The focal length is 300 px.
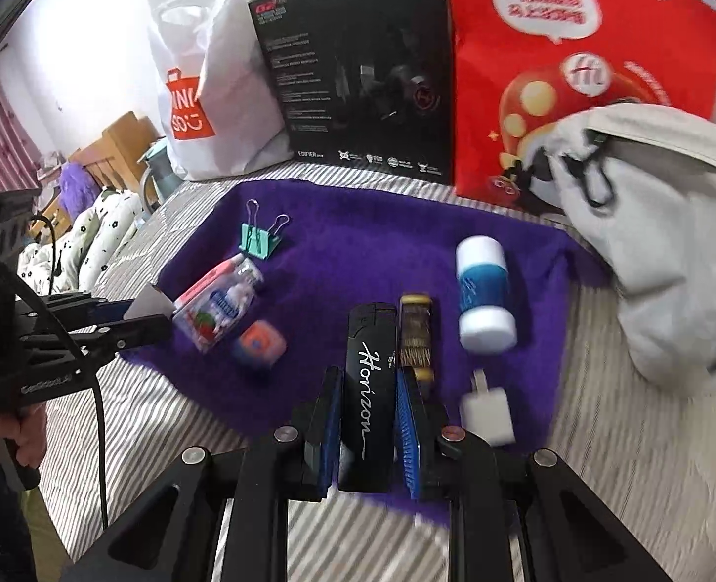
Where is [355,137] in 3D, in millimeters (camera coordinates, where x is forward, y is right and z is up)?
(308, -4, 171)

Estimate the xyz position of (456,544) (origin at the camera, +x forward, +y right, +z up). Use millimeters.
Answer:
(44, 20, -52)

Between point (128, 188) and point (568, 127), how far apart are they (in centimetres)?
125.7

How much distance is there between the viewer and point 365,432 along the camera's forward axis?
0.105 m

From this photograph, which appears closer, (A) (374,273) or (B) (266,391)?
(B) (266,391)

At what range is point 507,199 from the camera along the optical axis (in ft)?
0.822

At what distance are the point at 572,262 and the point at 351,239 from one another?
0.617 feet

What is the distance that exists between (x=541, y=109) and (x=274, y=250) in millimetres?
261

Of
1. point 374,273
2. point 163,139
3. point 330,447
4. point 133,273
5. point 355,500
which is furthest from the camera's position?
point 163,139

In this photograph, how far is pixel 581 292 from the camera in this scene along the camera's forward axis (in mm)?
202

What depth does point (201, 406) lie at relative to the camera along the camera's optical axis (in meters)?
0.190

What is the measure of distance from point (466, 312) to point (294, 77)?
11.75 inches

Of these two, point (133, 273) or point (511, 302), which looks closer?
point (511, 302)

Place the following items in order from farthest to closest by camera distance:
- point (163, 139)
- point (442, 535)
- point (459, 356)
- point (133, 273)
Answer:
point (163, 139) → point (133, 273) → point (459, 356) → point (442, 535)

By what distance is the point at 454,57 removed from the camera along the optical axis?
18.7cm

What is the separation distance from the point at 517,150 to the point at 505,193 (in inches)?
1.93

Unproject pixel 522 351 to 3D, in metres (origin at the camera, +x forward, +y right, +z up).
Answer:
(0.181, 0.111, -0.041)

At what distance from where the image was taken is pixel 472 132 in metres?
0.224

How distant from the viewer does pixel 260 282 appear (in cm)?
24.0

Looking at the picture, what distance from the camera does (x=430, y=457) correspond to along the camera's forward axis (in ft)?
0.227

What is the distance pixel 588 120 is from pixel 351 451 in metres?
0.211

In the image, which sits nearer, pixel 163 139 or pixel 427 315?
pixel 427 315

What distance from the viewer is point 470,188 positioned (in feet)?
0.885
